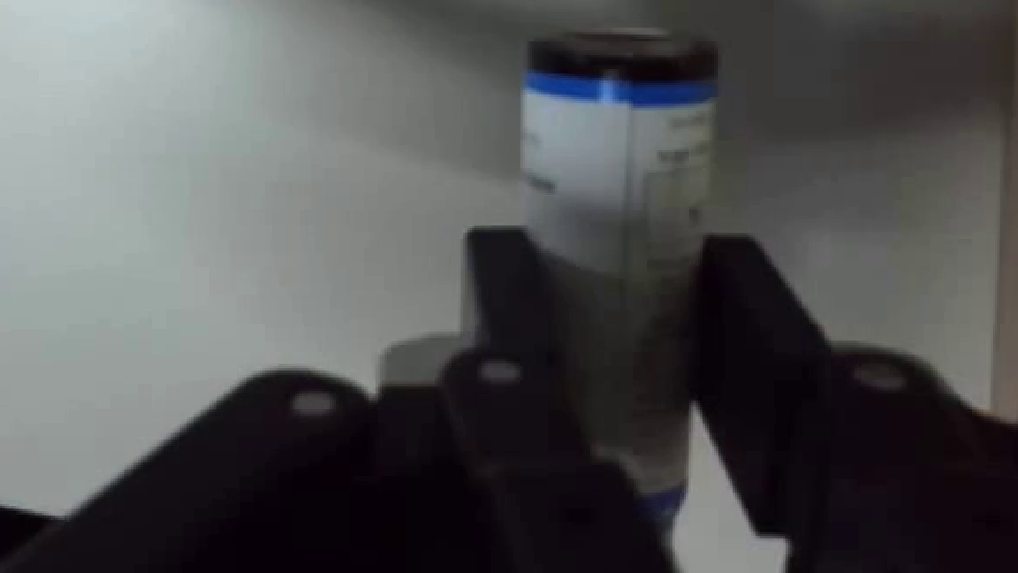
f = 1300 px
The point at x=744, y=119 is 0.0 centimeters above the table.
